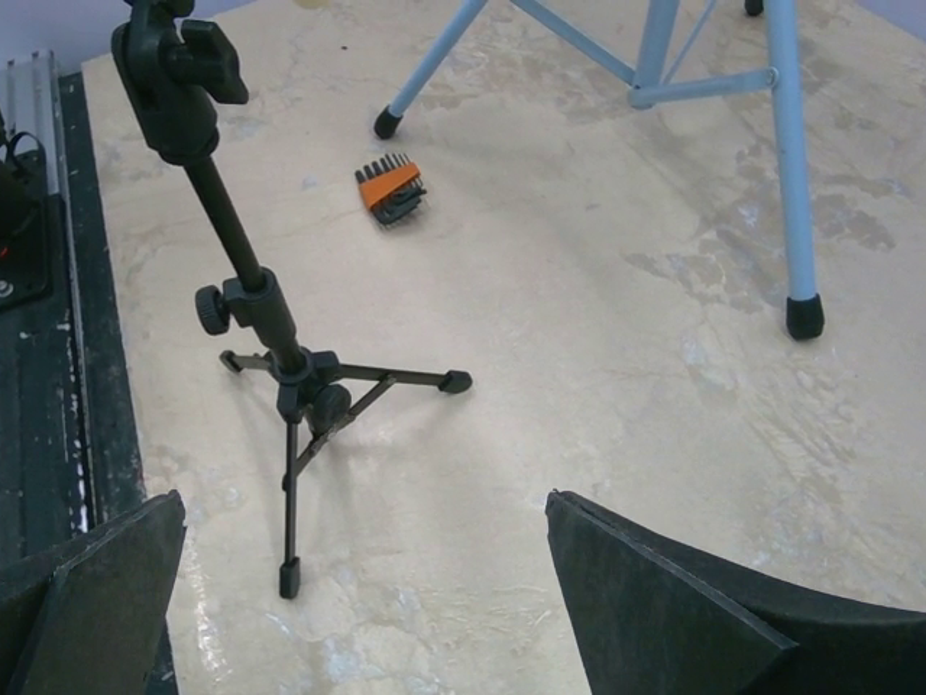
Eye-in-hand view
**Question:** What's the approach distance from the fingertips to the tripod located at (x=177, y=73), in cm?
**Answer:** Still 10.3 centimeters.

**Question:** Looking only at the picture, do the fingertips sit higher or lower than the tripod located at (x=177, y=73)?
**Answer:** In the picture, the fingertips appear lower than the tripod located at (x=177, y=73).

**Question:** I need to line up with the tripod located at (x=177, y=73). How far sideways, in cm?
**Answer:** 5.3 centimeters to the left, roughly.

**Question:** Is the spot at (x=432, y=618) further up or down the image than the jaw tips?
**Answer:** In the image, the spot at (x=432, y=618) appears further down.

